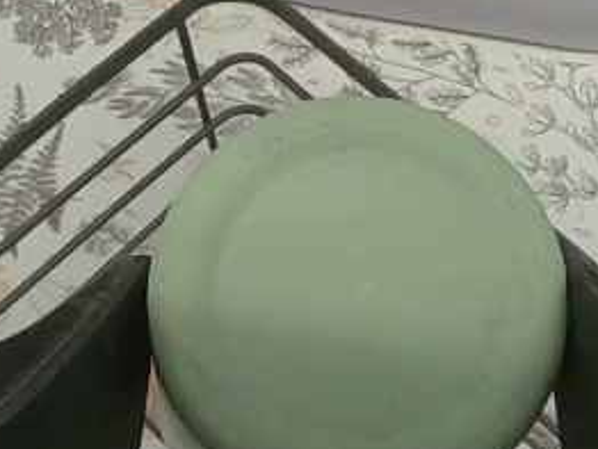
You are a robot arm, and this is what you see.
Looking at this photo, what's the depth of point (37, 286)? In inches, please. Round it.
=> Point (37, 286) sits about 15 in away.
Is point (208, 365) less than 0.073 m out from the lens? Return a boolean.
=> false
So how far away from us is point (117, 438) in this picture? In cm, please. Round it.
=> It's roughly 12 cm from the lens.
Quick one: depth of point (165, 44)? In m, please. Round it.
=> 0.41 m or so.
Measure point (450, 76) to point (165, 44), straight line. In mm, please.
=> About 129 mm.
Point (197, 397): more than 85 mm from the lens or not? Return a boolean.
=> true
